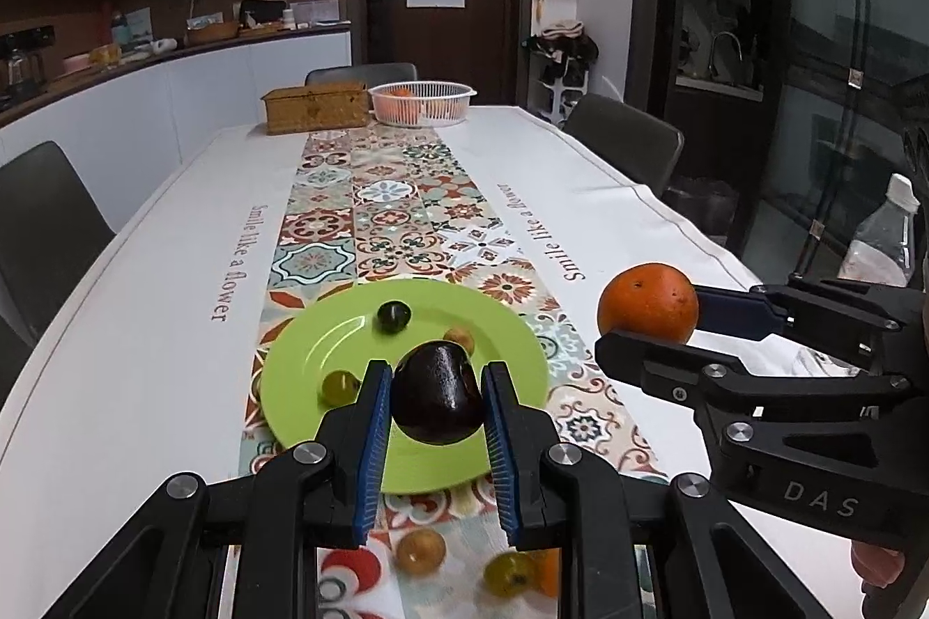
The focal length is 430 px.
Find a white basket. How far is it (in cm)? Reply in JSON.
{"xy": [419, 102], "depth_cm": 93.3}
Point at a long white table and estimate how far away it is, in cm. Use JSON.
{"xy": [127, 294], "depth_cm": 42.1}
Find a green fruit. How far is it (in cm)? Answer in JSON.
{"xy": [509, 572], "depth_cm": 18.0}
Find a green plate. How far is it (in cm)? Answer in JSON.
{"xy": [308, 383], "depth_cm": 31.3}
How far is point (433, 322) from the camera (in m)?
0.381
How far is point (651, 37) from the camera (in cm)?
158.2
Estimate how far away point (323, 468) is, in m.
0.076
